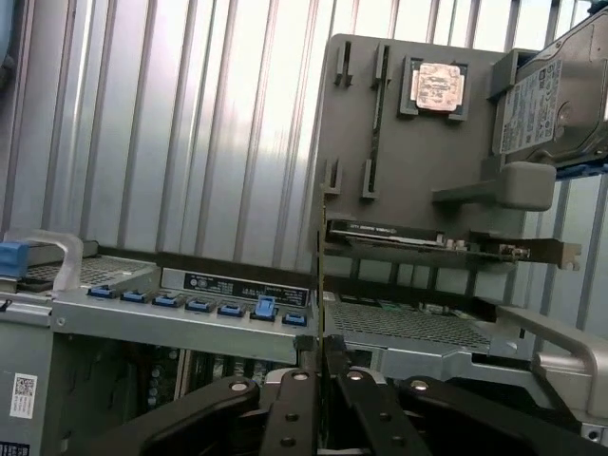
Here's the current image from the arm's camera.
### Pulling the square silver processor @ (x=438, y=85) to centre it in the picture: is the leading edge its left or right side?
Left

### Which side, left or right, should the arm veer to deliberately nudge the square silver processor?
Right

